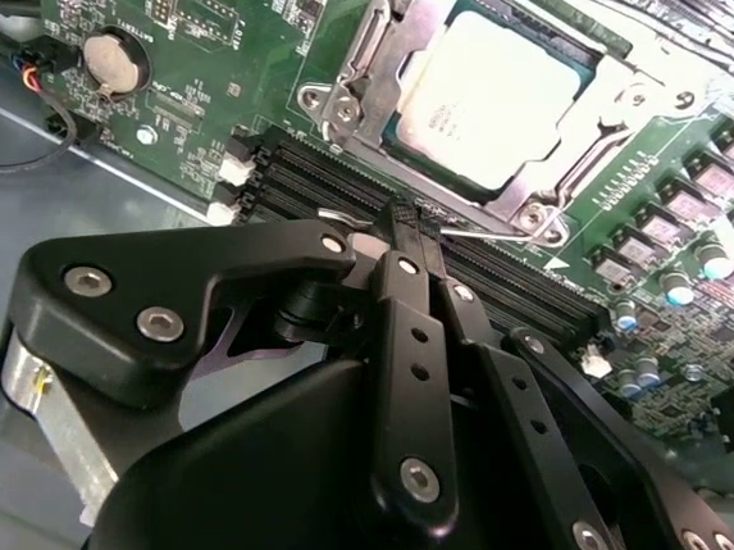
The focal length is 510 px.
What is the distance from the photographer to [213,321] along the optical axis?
94mm

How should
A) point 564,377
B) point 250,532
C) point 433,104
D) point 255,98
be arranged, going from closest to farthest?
point 250,532 → point 564,377 → point 433,104 → point 255,98

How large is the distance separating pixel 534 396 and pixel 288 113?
12.4 centimetres

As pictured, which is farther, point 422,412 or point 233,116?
point 233,116

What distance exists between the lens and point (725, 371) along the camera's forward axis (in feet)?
0.639

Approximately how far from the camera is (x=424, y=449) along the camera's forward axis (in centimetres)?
6.8

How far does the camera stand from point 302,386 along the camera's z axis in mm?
78

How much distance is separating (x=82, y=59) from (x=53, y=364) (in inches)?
5.96

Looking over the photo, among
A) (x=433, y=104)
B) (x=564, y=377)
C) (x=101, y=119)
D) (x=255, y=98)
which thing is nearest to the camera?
(x=564, y=377)

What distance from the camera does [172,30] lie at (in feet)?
0.530

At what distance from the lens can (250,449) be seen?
64mm

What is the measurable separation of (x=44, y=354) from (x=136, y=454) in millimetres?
19

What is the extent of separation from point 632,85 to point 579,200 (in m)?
0.041

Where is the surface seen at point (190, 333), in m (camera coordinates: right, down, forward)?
(-0.025, 0.008, 0.072)

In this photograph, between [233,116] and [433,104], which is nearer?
[433,104]

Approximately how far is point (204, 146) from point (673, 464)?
239 millimetres

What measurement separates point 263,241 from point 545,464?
6.3 centimetres

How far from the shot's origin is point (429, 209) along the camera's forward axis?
181mm

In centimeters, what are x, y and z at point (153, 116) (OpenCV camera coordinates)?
(-7.9, -5.9, 18.5)

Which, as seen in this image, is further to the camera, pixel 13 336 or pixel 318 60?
pixel 318 60

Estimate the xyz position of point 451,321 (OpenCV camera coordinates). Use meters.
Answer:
(0.019, 0.010, 0.113)

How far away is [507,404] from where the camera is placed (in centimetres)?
8.6

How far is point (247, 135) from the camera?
18.0 centimetres
